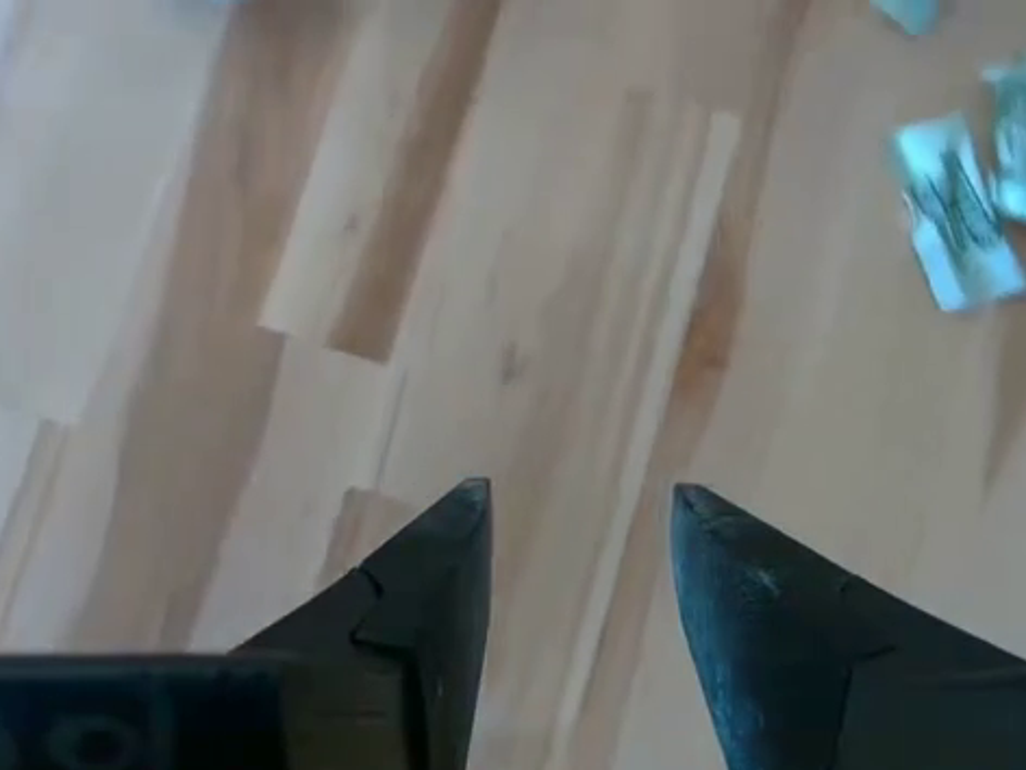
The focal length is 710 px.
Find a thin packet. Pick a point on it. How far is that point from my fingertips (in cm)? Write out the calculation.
Where the fingertips would meet: pixel (592, 521), depth ≈ 11.0 cm
Thin packet: pixel (968, 259), depth ≈ 22.4 cm
Forward = object depth - fingertip depth = 22.4 - 11.0 = 11.4 cm
Right of the fingertips ≈ 13.2 cm
Down from the fingertips ≈ -6.4 cm
Distance = sqrt(forward^2 + right^2 + down^2) = sqrt(11.4^2 + 13.2^2 + (-6.4)^2) = 18.6 cm
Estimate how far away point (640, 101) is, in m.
0.233
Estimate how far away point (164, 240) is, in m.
0.228
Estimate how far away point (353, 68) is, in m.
0.234
